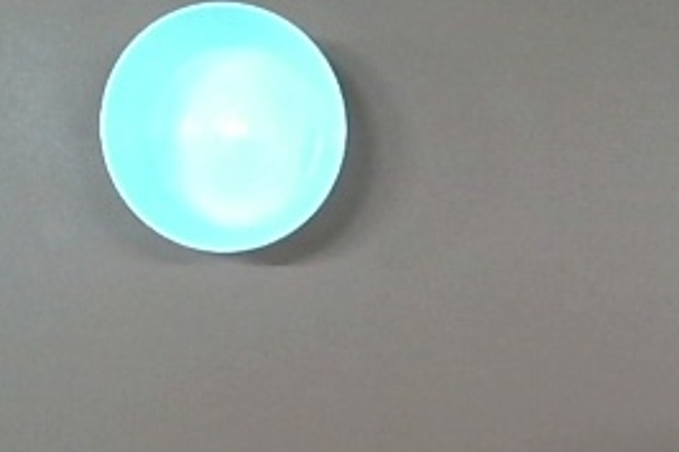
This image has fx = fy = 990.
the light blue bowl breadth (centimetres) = 12.0
